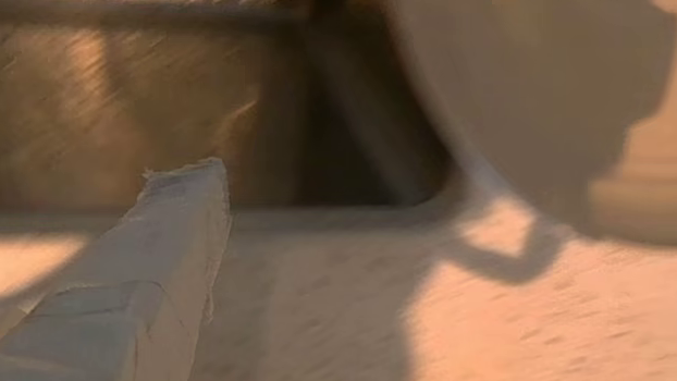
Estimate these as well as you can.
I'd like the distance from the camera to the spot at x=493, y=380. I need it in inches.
9.3
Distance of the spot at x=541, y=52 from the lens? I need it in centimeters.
19.2
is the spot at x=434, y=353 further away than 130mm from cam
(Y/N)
Y.
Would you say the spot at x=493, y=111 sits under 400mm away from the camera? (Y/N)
Y.
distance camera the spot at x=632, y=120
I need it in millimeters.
201
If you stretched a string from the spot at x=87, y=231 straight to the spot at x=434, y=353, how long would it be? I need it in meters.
0.112
